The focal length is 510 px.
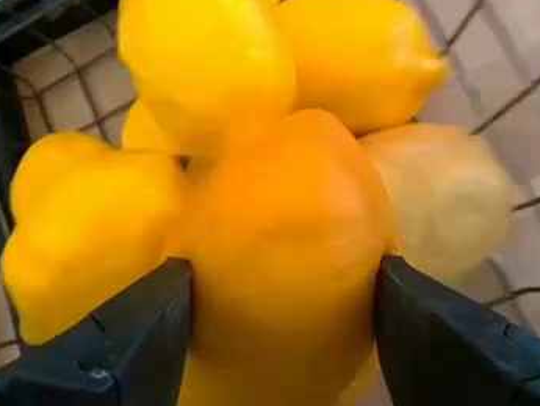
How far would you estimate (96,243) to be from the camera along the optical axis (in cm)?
14.1

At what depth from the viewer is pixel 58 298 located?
0.463ft

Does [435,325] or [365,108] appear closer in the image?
[435,325]

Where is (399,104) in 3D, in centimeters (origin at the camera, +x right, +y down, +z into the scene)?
(4.3, -3.3, 17.2)

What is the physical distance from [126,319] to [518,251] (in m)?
0.167

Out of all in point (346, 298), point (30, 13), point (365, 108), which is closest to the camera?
point (346, 298)

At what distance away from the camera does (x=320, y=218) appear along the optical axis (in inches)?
3.87

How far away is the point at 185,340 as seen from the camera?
9.7cm

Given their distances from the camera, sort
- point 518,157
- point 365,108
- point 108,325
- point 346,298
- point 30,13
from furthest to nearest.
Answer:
1. point 30,13
2. point 518,157
3. point 365,108
4. point 346,298
5. point 108,325

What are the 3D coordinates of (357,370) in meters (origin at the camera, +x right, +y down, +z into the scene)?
(0.018, 0.035, 0.109)

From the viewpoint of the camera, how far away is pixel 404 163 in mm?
155

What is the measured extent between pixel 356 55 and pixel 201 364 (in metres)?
0.110

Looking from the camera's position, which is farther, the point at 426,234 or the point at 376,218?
the point at 426,234

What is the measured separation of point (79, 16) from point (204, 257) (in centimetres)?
18.8

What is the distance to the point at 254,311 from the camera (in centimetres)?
9.8

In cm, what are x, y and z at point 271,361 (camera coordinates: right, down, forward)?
(0.0, 3.2, 10.2)

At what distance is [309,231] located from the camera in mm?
98

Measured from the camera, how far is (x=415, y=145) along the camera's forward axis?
0.523ft

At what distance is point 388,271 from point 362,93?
8.5cm

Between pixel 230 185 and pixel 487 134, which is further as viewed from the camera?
pixel 487 134

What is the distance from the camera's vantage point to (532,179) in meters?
0.198

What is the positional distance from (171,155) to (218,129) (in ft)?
0.077

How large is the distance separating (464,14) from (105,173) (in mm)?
157
